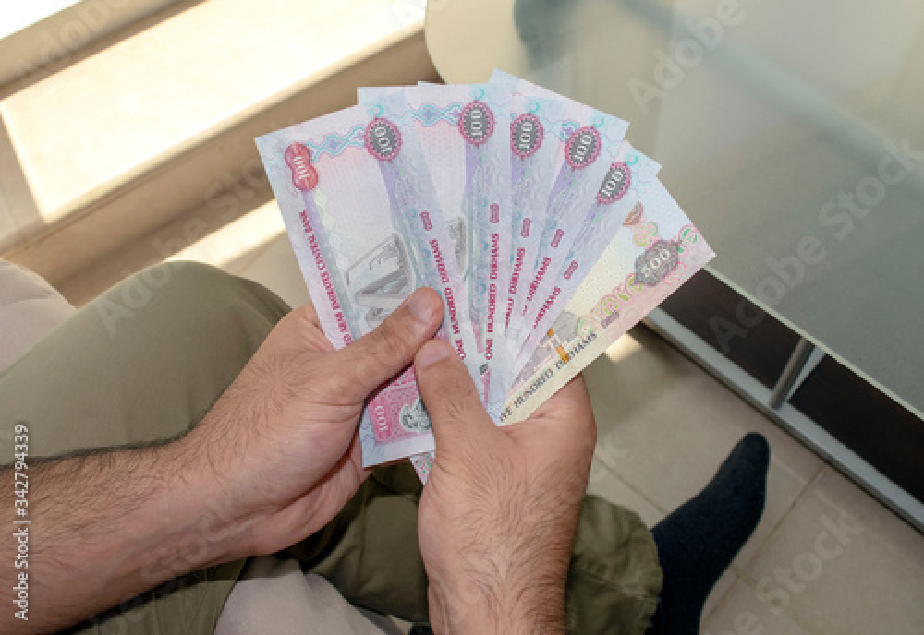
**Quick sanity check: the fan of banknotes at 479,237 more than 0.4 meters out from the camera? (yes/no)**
Yes.

